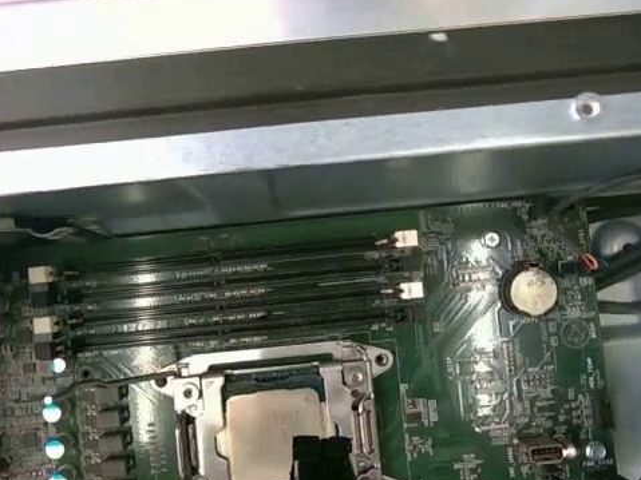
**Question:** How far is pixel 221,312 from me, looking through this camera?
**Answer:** 222 mm

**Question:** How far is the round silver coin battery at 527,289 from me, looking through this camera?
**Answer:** 228 mm

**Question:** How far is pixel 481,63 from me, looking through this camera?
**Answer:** 82 mm

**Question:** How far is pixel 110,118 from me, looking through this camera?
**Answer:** 78 mm

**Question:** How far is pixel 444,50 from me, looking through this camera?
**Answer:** 81 mm

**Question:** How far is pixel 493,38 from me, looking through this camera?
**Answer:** 82 mm

